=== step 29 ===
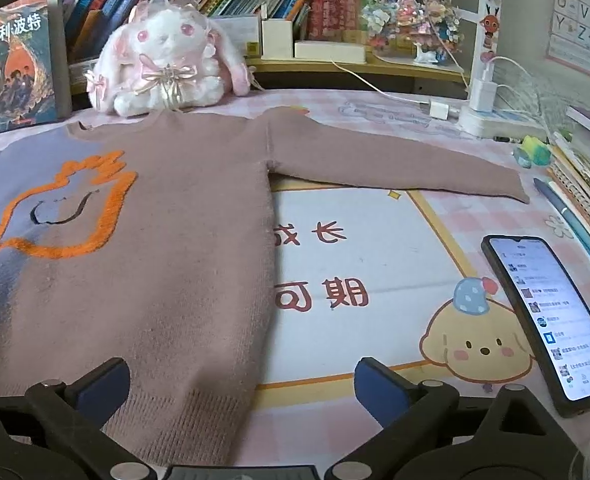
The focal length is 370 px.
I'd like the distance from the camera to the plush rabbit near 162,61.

about 45.1 centimeters

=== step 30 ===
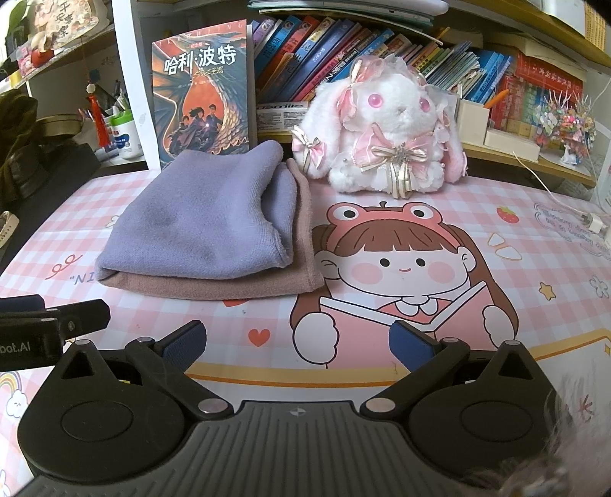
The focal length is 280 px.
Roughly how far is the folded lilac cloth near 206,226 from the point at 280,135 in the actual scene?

about 24.6 centimeters

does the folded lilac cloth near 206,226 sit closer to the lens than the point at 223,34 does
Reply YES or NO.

YES

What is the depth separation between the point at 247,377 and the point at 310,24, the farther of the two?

about 16.1 centimeters

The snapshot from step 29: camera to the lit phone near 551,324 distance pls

about 21.2 centimeters

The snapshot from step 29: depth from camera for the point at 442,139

about 46.1 centimeters

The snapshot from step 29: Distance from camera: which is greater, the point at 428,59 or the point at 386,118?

the point at 428,59

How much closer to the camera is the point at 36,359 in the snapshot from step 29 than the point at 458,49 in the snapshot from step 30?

15.3 centimeters

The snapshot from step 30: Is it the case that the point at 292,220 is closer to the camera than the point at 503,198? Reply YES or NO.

YES

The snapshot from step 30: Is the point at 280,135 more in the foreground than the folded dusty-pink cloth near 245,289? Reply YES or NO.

NO

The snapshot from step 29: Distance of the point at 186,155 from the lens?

about 36.9 centimeters

